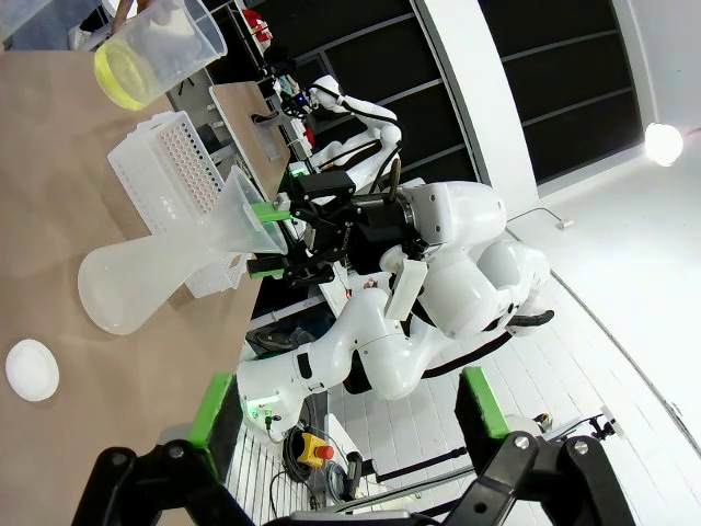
Checking: how far is the point at (340, 279) from my camera right now? In metres, please. 2.41 meters.
I'd like to know which is nearer the camera: the point at (594, 223) or the point at (39, 220). The point at (39, 220).
Please tell me the depth of the point at (668, 399) as seen from the camera. In metres, please. 2.05 meters.
Do you think the point at (330, 301) or the point at (324, 464) is closer to the camera? The point at (324, 464).
Estimate depth: the point at (401, 81). In metres, please. 4.51 meters.
What's the as-the-crow-flies distance from the point at (324, 464) to the point at (330, 301)? In metres, please. 1.09 meters.
Could you tell me how far apart the point at (401, 81) and the point at (39, 220) really are? In metres, please. 4.86 meters.
